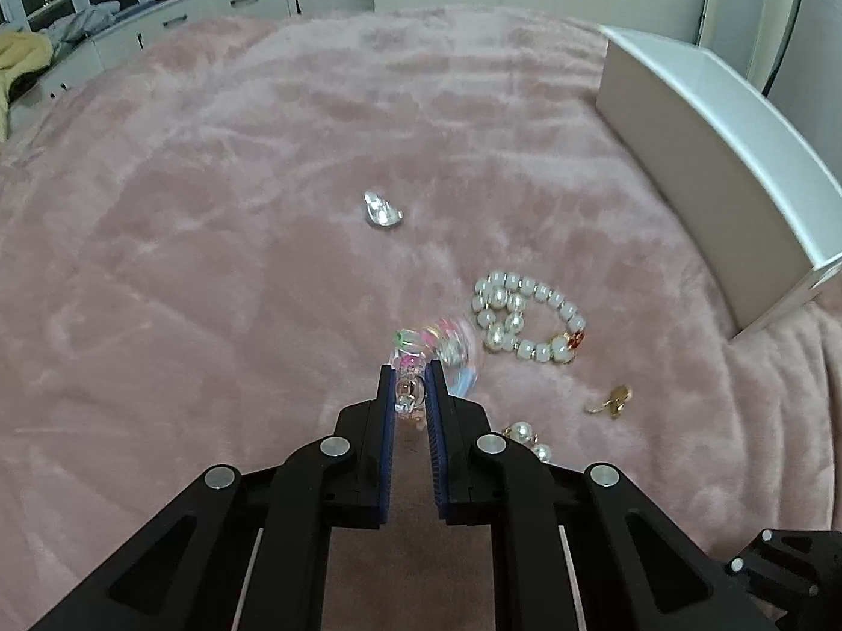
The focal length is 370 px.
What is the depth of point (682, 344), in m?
0.188
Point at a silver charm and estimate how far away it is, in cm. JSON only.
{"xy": [381, 213], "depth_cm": 24.4}
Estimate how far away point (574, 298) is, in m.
0.216
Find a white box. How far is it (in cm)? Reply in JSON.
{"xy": [708, 178], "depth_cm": 19.8}
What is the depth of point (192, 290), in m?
0.210
